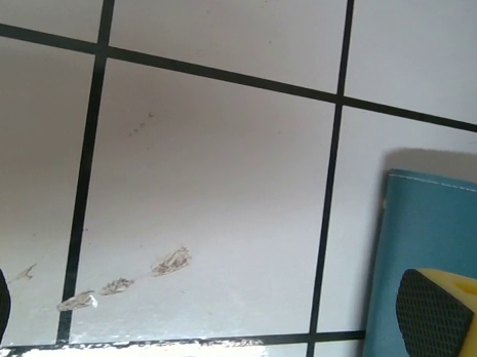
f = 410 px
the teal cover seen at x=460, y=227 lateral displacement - 112 millimeters right
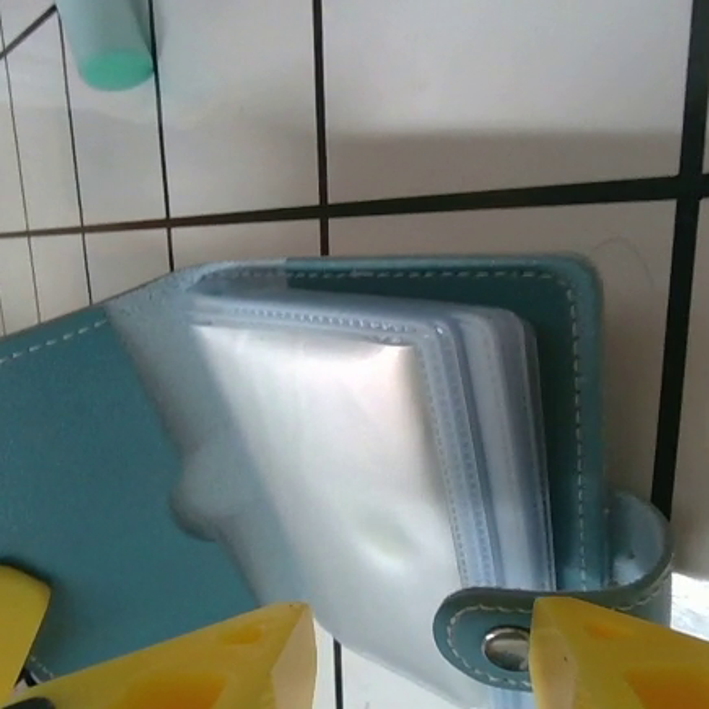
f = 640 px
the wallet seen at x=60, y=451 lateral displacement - 73 millimeters left
